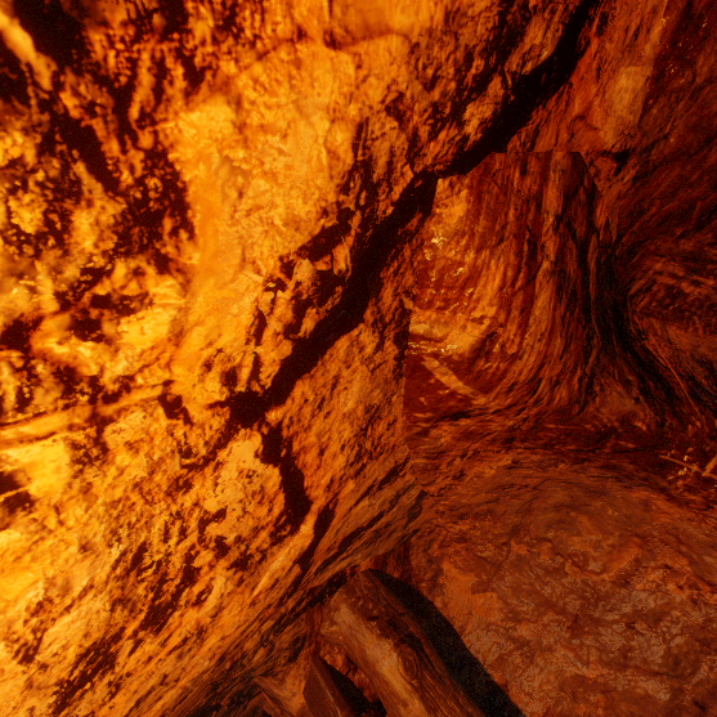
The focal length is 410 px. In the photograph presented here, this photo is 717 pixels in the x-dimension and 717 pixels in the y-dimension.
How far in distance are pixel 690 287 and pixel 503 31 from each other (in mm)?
1515

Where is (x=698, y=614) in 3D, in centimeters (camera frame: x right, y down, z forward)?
(150, 113, 179)

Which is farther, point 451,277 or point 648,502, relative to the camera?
point 648,502

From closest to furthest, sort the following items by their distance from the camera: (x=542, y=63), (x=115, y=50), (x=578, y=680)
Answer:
1. (x=115, y=50)
2. (x=542, y=63)
3. (x=578, y=680)

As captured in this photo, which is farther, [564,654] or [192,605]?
[564,654]

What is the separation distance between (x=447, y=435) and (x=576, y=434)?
1.66ft

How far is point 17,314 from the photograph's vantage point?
62cm

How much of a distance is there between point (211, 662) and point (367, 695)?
107 cm

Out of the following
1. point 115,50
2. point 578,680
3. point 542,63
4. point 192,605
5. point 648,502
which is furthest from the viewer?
point 578,680

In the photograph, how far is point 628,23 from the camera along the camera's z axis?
1017mm

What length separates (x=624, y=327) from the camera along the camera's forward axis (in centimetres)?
175

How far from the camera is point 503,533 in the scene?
2.21 metres

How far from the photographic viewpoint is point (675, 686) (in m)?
1.82

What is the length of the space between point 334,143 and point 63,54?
41 centimetres

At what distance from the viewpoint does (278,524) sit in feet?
4.18

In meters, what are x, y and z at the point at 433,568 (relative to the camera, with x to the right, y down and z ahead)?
(0.43, 1.20, 2.33)

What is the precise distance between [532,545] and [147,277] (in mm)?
2245

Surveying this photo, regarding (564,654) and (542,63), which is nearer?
(542,63)

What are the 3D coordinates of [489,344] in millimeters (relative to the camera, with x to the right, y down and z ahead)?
(402, -43, 1263)

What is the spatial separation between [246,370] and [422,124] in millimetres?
662

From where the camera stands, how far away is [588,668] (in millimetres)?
1988

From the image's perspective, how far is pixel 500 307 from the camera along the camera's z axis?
1202 mm

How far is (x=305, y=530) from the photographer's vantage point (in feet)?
4.66
